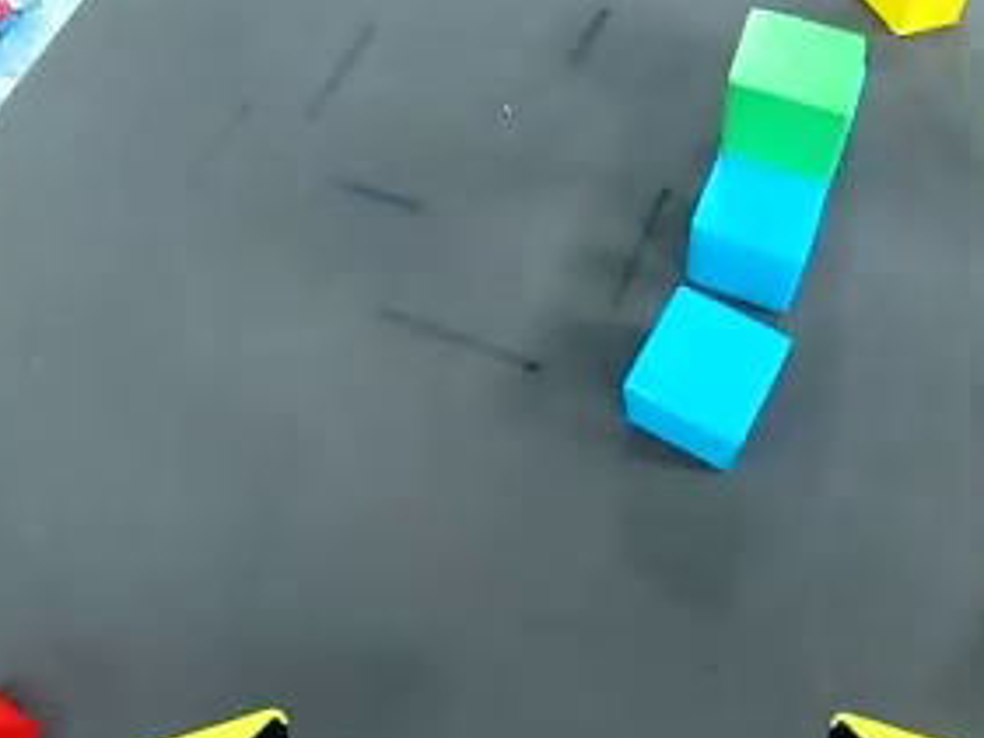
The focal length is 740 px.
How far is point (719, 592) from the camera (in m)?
0.182
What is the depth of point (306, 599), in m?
0.194
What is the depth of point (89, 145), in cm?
25.2
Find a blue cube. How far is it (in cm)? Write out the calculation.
Location: (705, 372)
Endpoints: (646, 348), (762, 406)
Apparent span = √((762 - 646)² + (406 - 348)²) = 130 px
Actual span ≈ 3.0 cm
Distance from the camera = focal length · actual span / apparent span = 740 · 3.0 / 130 = 17.1 cm
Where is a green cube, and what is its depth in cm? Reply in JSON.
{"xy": [796, 71], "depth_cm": 14.9}
